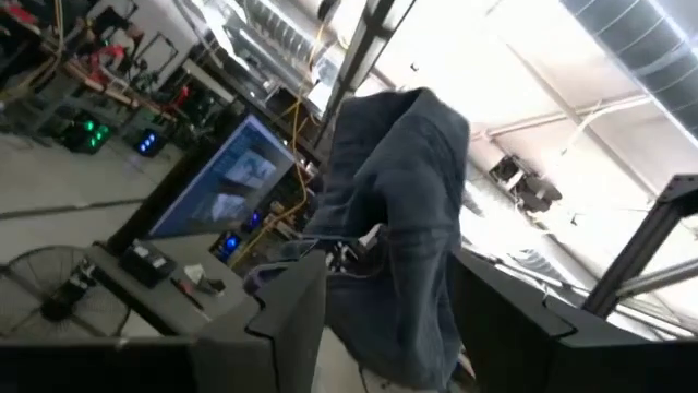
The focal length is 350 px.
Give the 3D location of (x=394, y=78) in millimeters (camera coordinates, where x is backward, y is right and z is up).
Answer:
(-4196, 505, 1451)

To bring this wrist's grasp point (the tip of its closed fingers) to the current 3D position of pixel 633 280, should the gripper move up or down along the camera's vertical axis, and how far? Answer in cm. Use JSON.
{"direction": "down", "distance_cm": 11.3}

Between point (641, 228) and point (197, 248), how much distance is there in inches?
52.90

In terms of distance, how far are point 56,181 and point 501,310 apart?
4.157 m

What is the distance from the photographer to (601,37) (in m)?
1.526

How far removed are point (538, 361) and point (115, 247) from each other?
1.103 m

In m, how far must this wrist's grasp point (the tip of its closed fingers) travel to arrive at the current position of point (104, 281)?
1.004

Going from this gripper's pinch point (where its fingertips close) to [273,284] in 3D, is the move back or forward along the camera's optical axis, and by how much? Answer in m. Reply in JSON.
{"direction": "back", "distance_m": 0.030}

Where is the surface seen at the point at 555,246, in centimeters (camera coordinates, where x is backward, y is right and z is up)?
(-425.8, 247.3, -55.7)

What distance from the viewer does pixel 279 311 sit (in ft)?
0.222

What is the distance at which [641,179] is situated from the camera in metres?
2.774

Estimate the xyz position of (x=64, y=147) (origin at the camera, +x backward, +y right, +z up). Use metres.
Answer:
(-3.983, -3.269, 0.596)

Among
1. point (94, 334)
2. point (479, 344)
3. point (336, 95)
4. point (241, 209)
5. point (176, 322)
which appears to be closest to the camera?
point (479, 344)

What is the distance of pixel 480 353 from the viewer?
0.083 m

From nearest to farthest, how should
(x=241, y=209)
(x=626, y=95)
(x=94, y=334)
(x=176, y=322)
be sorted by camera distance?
(x=176, y=322), (x=241, y=209), (x=94, y=334), (x=626, y=95)

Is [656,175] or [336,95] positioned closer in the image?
[656,175]

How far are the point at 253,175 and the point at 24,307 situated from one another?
127.6cm

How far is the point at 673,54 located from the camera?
56.94 inches

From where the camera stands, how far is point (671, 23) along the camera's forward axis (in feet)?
4.599

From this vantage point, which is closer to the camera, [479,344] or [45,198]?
[479,344]

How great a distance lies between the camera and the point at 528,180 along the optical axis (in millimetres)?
3746

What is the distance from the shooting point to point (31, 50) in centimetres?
334.6

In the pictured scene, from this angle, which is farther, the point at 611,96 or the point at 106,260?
the point at 611,96

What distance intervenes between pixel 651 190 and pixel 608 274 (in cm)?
291.5

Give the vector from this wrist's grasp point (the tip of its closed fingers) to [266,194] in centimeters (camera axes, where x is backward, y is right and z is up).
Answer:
(-144.8, -38.5, 4.3)

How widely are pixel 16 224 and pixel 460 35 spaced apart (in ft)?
11.584

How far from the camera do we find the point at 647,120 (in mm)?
2342
